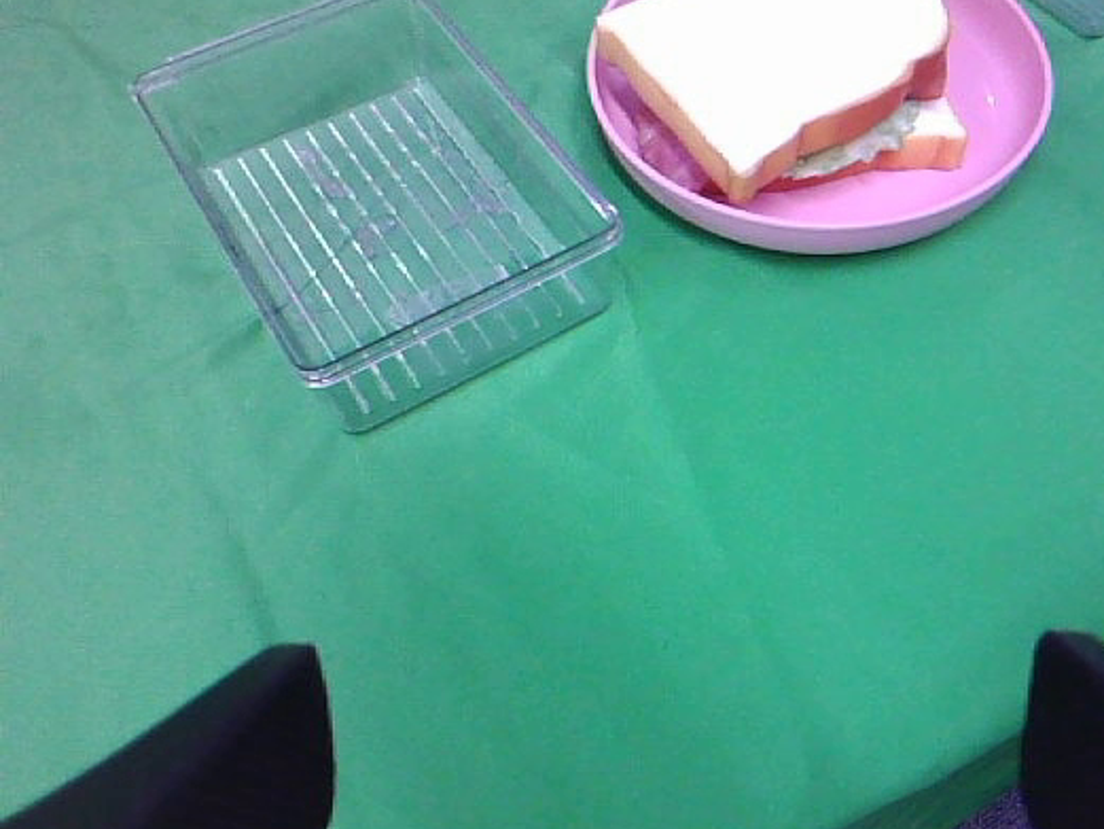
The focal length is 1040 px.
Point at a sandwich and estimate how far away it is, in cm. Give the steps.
Pixel: (785, 62)
Edge pixels: (639, 99), (946, 59)
Span in the image = √((946 − 639)² + (99 − 59)²) = 310 px
True span ≈ 13.5 cm
Depth = focal length × true span / span in the image = 1040 × 13.5 / 310 = 45.3 cm
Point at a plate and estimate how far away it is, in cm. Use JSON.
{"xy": [848, 206], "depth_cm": 46.6}
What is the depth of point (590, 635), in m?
0.367
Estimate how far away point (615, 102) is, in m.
0.489
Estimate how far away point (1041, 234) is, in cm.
46.5
